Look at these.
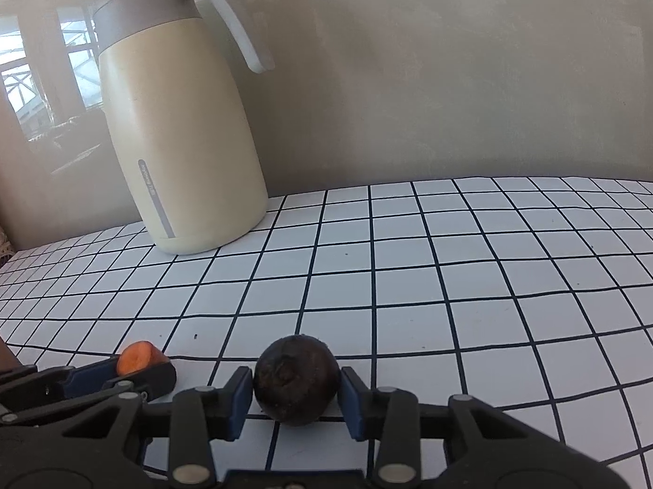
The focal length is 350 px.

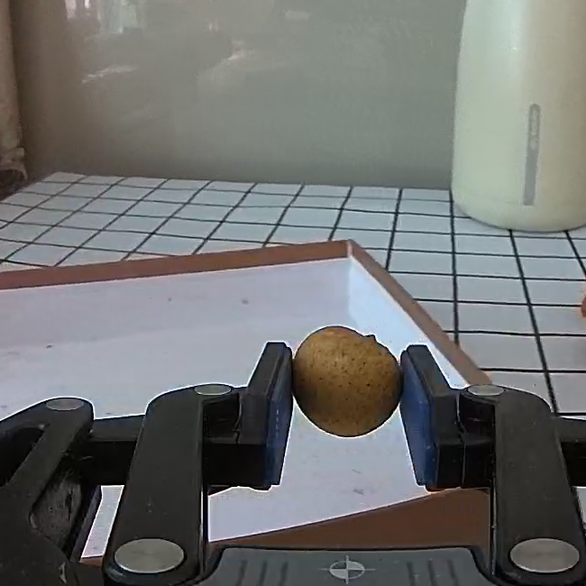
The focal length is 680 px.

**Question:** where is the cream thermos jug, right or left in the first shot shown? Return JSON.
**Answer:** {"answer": "left"}

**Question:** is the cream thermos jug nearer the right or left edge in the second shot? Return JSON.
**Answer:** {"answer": "right"}

